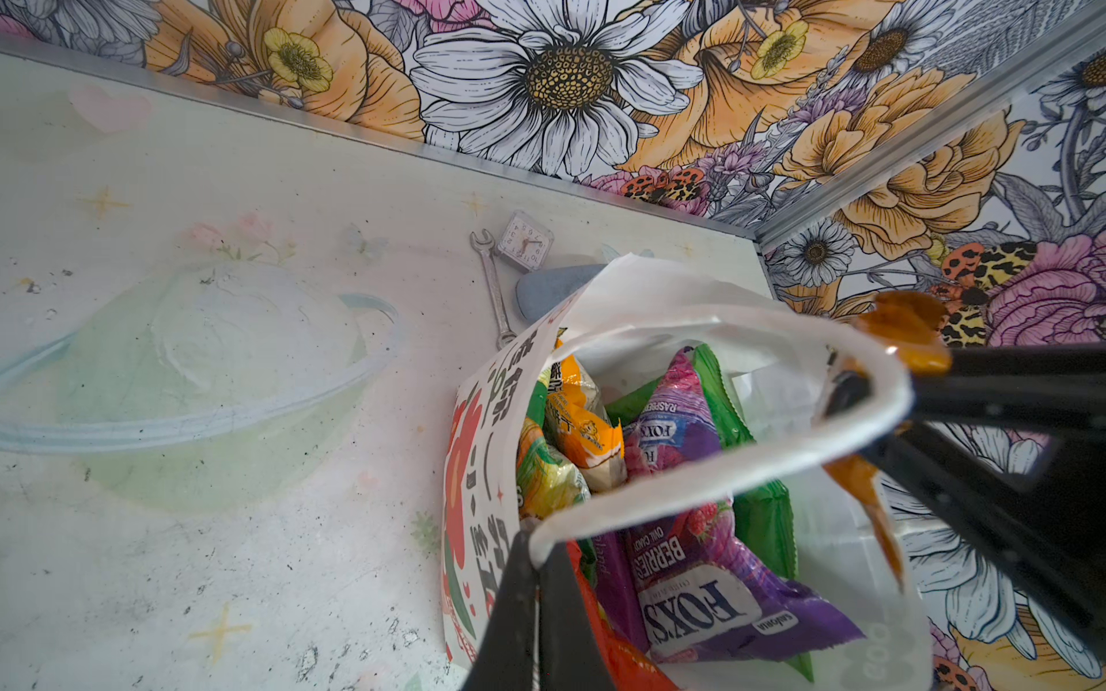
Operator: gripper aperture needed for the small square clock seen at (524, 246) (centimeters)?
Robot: 5.7 centimeters
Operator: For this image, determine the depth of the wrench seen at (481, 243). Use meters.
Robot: 0.464 meters
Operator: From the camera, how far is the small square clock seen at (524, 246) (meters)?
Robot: 0.470 meters
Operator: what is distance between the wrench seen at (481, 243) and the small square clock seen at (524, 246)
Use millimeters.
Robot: 51 millimeters
